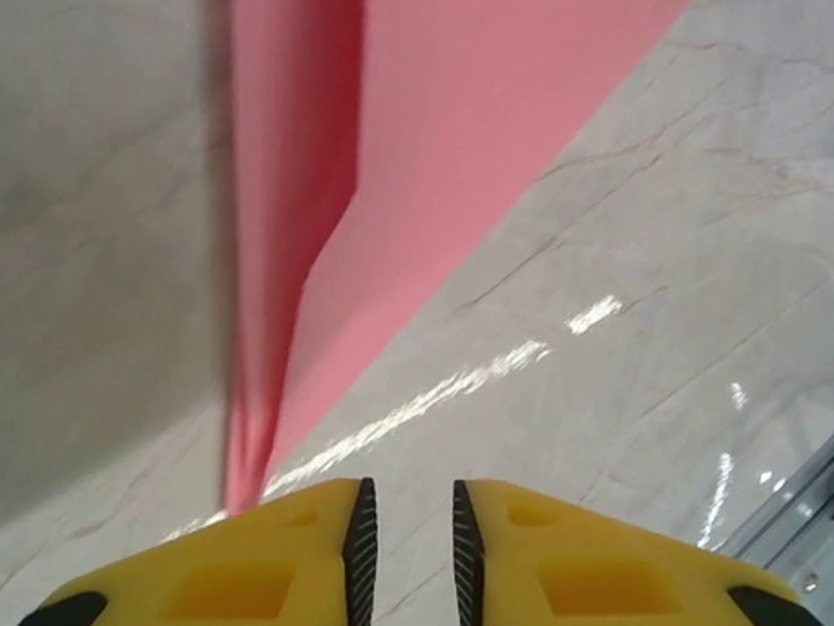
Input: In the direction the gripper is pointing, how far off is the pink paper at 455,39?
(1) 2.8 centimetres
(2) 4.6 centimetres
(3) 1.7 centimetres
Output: (2)
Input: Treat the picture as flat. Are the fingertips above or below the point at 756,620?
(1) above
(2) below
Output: (1)
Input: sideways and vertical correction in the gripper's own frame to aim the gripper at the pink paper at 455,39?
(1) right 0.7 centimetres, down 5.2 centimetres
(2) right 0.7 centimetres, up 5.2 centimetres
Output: (2)
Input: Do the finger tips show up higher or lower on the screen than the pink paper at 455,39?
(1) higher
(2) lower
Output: (2)
